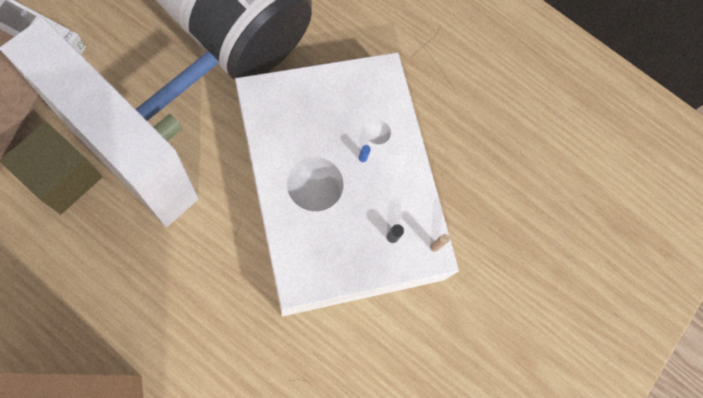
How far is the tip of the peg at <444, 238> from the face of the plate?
1in.

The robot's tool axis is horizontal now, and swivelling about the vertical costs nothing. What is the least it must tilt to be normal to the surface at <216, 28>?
37°.

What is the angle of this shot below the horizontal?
73°.

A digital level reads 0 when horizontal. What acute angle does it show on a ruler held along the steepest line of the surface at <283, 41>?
90°.

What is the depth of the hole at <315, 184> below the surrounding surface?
1in.

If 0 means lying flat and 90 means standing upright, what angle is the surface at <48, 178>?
0°.

